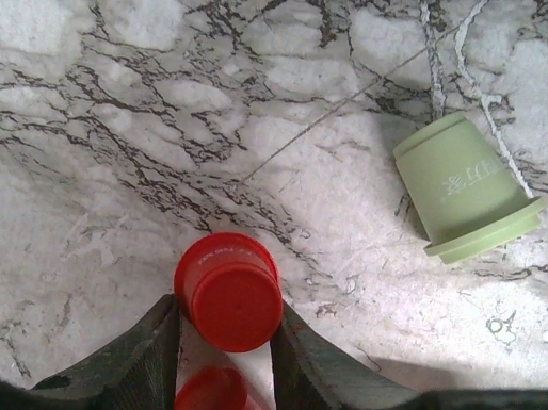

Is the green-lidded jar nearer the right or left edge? Right
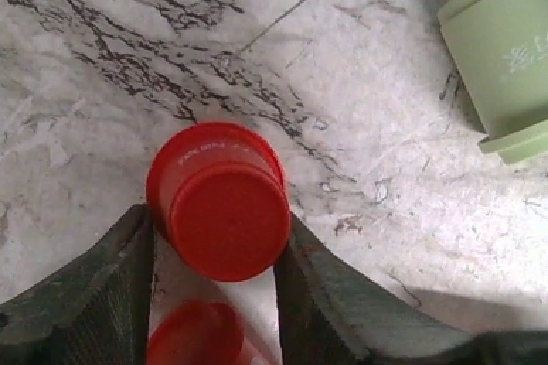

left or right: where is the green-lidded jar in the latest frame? Right
